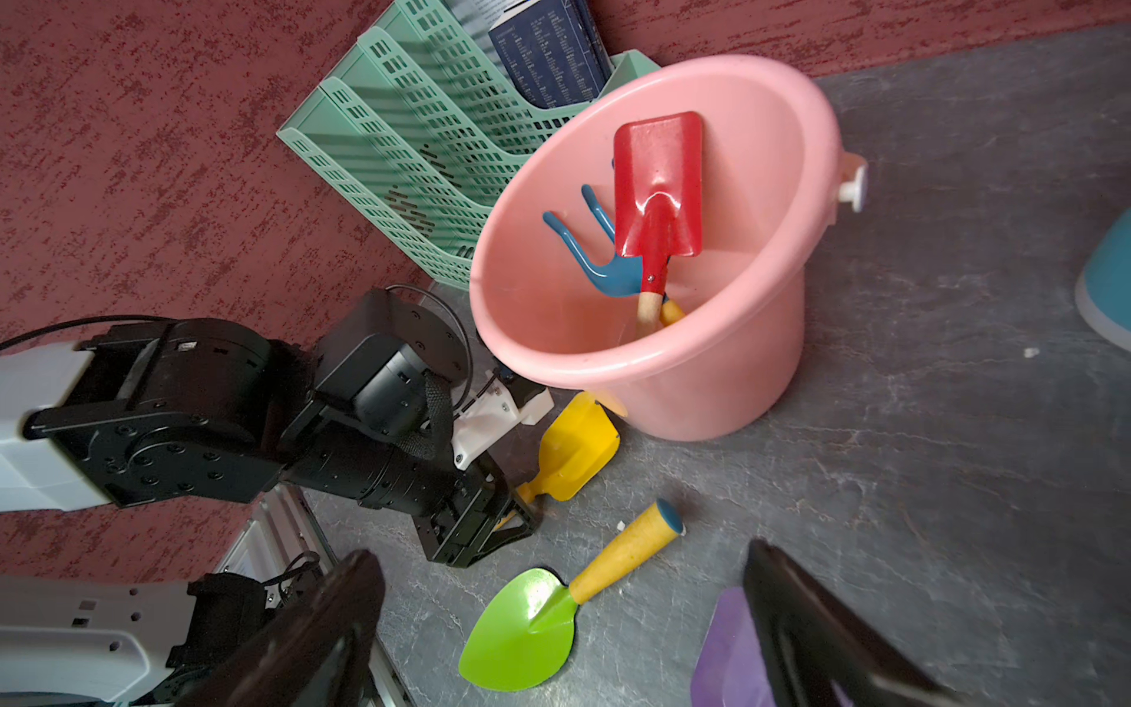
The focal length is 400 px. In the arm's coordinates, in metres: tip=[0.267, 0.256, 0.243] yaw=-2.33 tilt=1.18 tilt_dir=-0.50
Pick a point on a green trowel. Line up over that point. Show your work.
Green trowel: pixel (526, 631)
Spot straight below the gripper: (749, 631)
Gap right in the picture ≈ -0.170 m
Gap up in the picture ≈ 0.002 m
Picture right, in the arm's axes = (cos(yaw), sin(yaw)) = (cos(-2.33), sin(-2.33)) = (-0.688, -0.725)
Picture up, in the arm's axes = (-sin(yaw), cos(yaw)) = (0.725, -0.688)
Move = gap right * picture right + gap up * picture up = -0.170 * (-0.688, -0.725) + 0.002 * (0.725, -0.688) = (0.118, 0.122) m
Goal = tip + move = (0.267, 0.256) + (0.118, 0.122) = (0.385, 0.378) m
Distance to move = sqrt(0.118^2 + 0.122^2) = 0.170 m
Already lined up (within 0.02 m)? 0.170 >= 0.02, so no
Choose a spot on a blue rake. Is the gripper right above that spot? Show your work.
Blue rake: pixel (618, 280)
Spot straight below the gripper: (749, 631)
Gap right in the picture ≈ -0.023 m
Gap up in the picture ≈ 0.215 m
Picture right, in the arm's axes = (cos(yaw), sin(yaw)) = (cos(-2.33), sin(-2.33)) = (-0.688, -0.725)
Picture up, in the arm's axes = (-sin(yaw), cos(yaw)) = (0.725, -0.688)
Move = gap right * picture right + gap up * picture up = -0.023 * (-0.688, -0.725) + 0.215 * (0.725, -0.688) = (0.172, -0.131) m
Goal = tip + move = (0.267, 0.256) + (0.172, -0.131) = (0.439, 0.125) m
Distance to move = sqrt(0.172^2 + (-0.131)^2) = 0.216 m
Lined up (within 0.02 m)? 0.216 >= 0.02, so no
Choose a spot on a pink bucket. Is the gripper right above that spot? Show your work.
Pink bucket: pixel (734, 380)
Spot straight below the gripper: (749, 631)
Gap right in the picture ≈ 0.039 m (as if seen from straight overhead; perspective puts the point's pixel left of the landing spot)
Gap up in the picture ≈ 0.106 m
Picture right, in the arm's axes = (cos(yaw), sin(yaw)) = (cos(-2.33), sin(-2.33)) = (-0.688, -0.725)
Picture up, in the arm's axes = (-sin(yaw), cos(yaw)) = (0.725, -0.688)
Move = gap right * picture right + gap up * picture up = 0.039 * (-0.688, -0.725) + 0.106 * (0.725, -0.688) = (0.050, -0.101) m
Goal = tip + move = (0.267, 0.256) + (0.050, -0.101) = (0.317, 0.155) m
Distance to move = sqrt(0.050^2 + (-0.101)^2) = 0.113 m
Lined up (within 0.02 m)? 0.113 >= 0.02, so no
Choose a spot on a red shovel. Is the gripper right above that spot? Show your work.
Red shovel: pixel (657, 177)
Spot straight below the gripper: (749, 631)
Gap right in the picture ≈ 0.030 m (as if seen from straight overhead; perspective puts the point's pixel left of the landing spot)
Gap up in the picture ≈ 0.247 m
Picture right, in the arm's axes = (cos(yaw), sin(yaw)) = (cos(-2.33), sin(-2.33)) = (-0.688, -0.725)
Picture up, in the arm's axes = (-sin(yaw), cos(yaw)) = (0.725, -0.688)
Move = gap right * picture right + gap up * picture up = 0.030 * (-0.688, -0.725) + 0.247 * (0.725, -0.688) = (0.158, -0.192) m
Goal = tip + move = (0.267, 0.256) + (0.158, -0.192) = (0.425, 0.064) m
Distance to move = sqrt(0.158^2 + (-0.192)^2) = 0.249 m
Lined up (within 0.02 m)? 0.249 >= 0.02, so no
